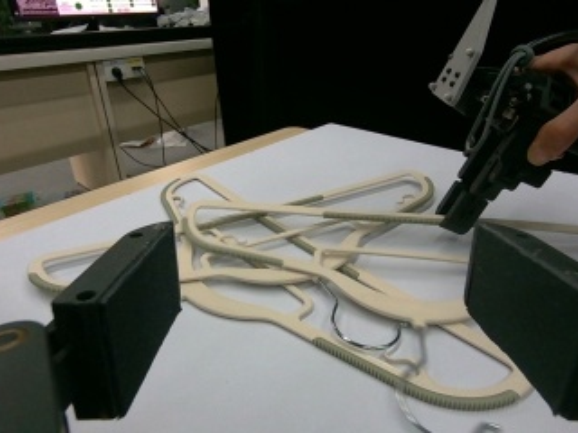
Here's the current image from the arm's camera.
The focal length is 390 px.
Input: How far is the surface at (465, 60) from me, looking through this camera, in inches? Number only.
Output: 11.6
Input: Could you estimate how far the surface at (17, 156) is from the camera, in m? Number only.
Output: 1.440
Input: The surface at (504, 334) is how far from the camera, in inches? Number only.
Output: 3.4
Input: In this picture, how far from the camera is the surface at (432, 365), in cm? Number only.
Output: 24.2
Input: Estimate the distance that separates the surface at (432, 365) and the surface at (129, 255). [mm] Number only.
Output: 220
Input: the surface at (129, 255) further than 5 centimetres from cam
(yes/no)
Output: yes
